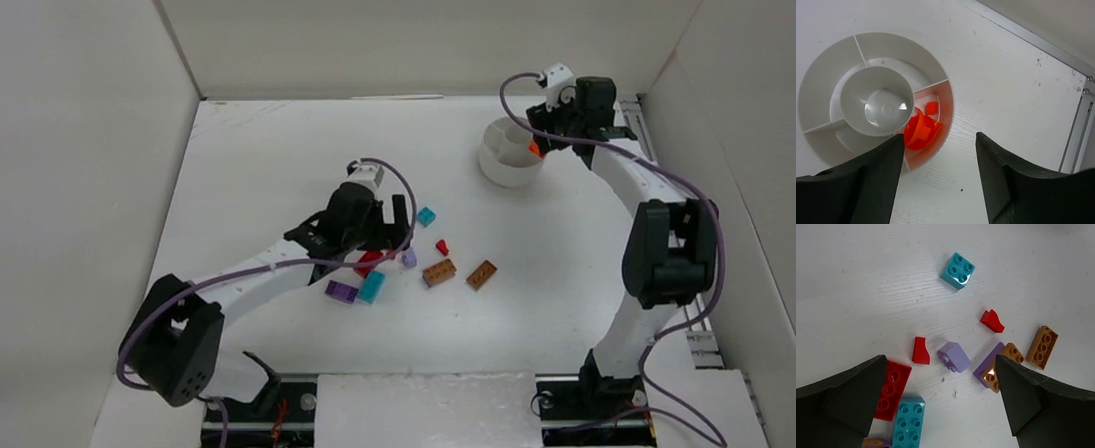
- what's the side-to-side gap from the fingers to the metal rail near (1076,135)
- Right 26.4 cm
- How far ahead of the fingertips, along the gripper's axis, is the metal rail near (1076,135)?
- 11.6 cm
